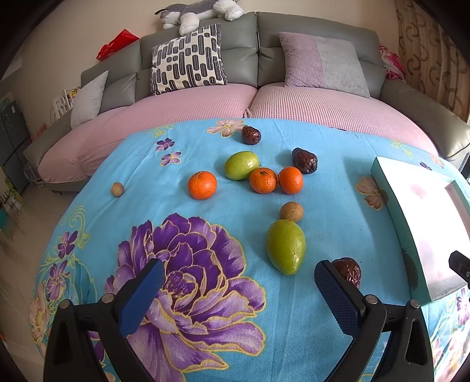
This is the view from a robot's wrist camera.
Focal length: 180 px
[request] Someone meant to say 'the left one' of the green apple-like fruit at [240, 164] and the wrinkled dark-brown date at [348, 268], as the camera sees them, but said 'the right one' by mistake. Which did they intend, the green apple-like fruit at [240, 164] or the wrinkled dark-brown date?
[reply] the green apple-like fruit
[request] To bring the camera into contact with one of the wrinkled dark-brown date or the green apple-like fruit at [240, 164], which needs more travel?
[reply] the green apple-like fruit
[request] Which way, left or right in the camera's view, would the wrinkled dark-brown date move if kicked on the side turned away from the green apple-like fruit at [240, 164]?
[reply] left
